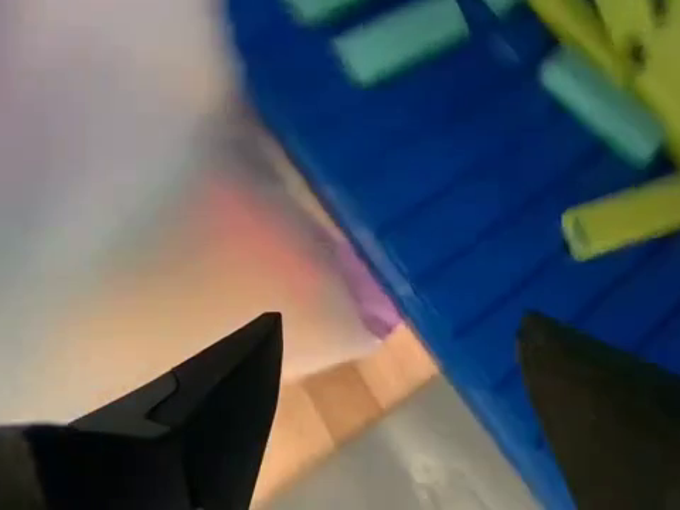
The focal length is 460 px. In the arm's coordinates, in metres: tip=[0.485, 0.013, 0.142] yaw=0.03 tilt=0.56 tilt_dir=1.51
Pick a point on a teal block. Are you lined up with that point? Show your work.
Teal block: pixel (383, 47)
Where the gripper would land: (366, 342)
Offset right in the image ≈ 0.007 m
Offset up in the image ≈ 0.157 m
Image right, in the arm's axes = (cos(yaw), sin(yaw)) = (cos(0.03), sin(0.03)) = (1.000, 0.030)
Image up, in the arm's axes = (-sin(yaw), cos(yaw)) = (-0.030, 1.000)
Move = offset right × image right + offset up × image up = 0.007 × (1.000, 0.030) + 0.157 × (-0.030, 1.000) = (0.002, 0.157) m
New position = tip + move = (0.485, 0.013) + (0.002, 0.157) = (0.487, 0.170) m
Length of the move = √(0.002² + 0.157²) = 0.157 m
Lined up (within 0.02 m)? 0.157 ≥ 0.02, so no
